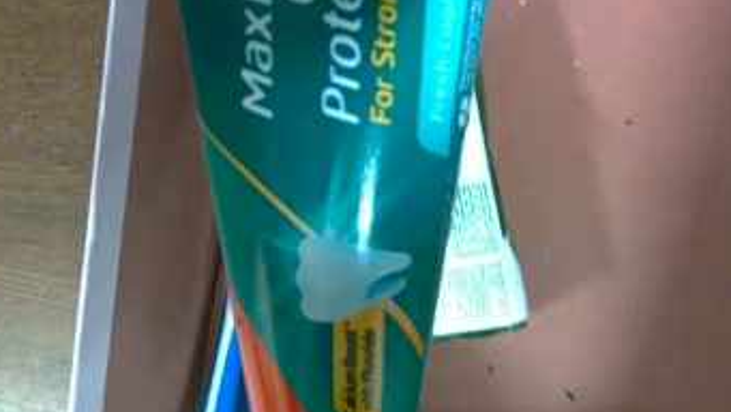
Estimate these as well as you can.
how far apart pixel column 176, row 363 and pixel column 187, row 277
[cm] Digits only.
2.5
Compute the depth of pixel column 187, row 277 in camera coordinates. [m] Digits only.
0.192
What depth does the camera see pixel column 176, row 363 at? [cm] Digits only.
19.2
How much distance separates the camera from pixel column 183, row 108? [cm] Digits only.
17.4
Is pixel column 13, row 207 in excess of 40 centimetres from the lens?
no
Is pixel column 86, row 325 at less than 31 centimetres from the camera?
yes
